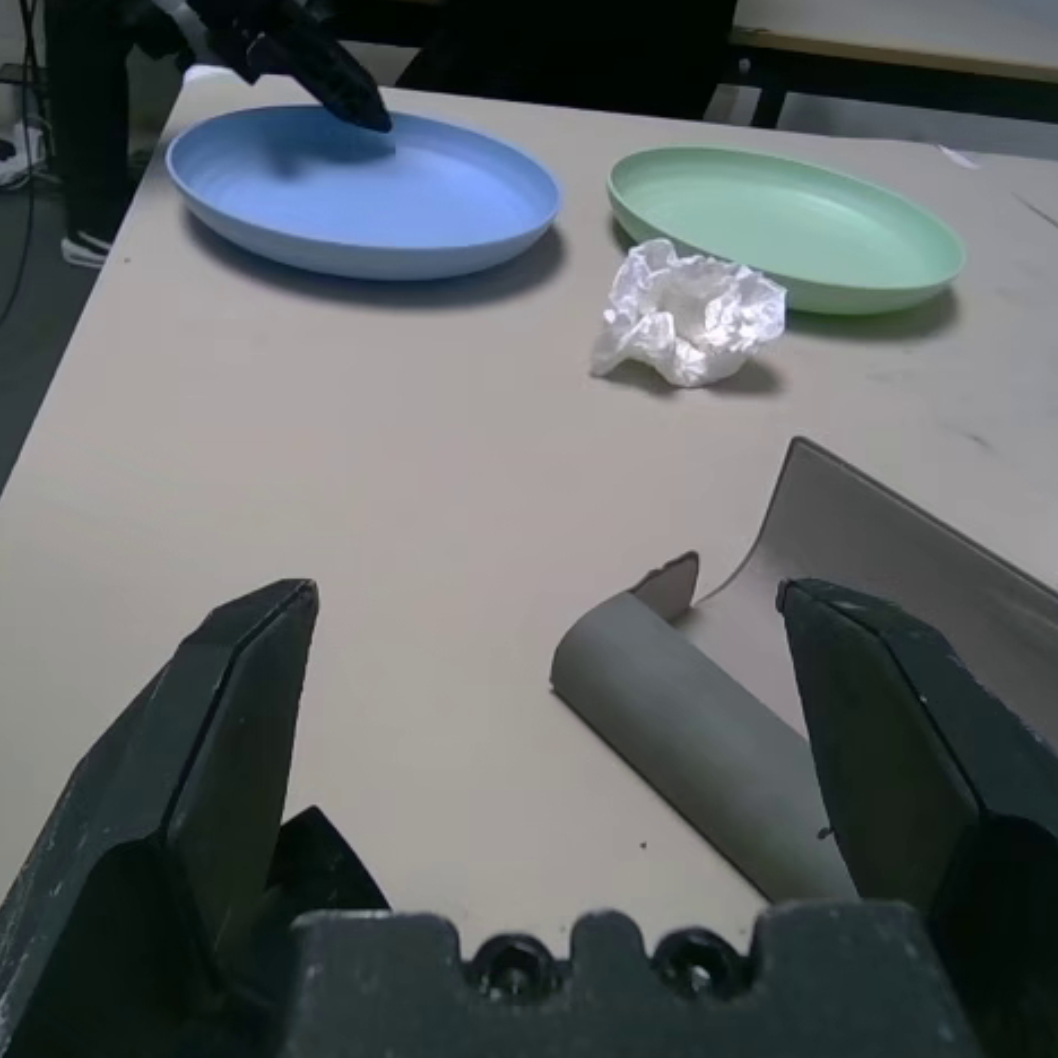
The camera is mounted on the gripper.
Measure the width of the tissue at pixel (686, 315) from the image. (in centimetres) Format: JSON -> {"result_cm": 6.3}
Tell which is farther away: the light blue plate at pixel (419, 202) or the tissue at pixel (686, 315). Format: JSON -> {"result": "light blue plate"}
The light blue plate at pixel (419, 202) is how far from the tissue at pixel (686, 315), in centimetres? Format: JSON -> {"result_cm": 18.2}
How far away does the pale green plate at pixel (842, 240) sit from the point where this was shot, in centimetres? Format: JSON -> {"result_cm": 51.1}
